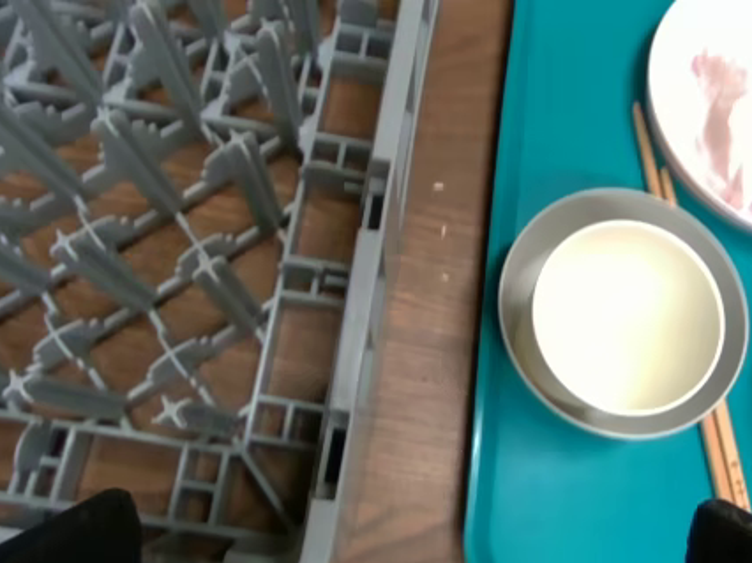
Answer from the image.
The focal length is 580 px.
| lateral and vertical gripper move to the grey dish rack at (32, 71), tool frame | 20.3 cm left, then 5.8 cm up. |
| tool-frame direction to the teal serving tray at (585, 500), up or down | Down. |
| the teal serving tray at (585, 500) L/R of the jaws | Right. |
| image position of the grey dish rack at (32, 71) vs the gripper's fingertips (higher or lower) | Higher. |
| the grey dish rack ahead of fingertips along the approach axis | 25.6 cm. |
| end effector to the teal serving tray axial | 15.1 cm. |
